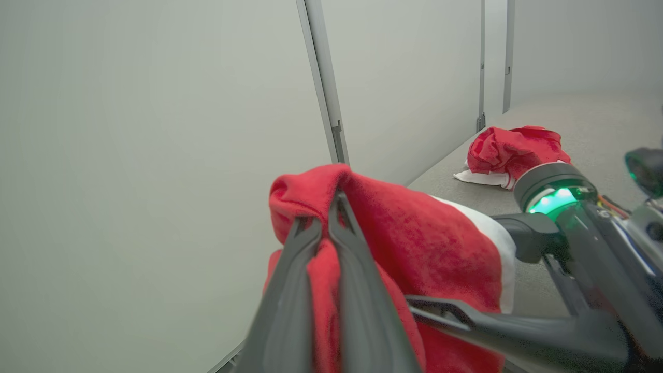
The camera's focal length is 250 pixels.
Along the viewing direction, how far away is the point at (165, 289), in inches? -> 19.8
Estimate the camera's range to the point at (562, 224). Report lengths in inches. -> 5.2
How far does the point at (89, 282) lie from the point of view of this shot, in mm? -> 416
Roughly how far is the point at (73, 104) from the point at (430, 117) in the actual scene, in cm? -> 111.6
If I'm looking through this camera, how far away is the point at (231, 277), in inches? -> 23.5
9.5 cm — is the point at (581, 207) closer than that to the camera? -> no
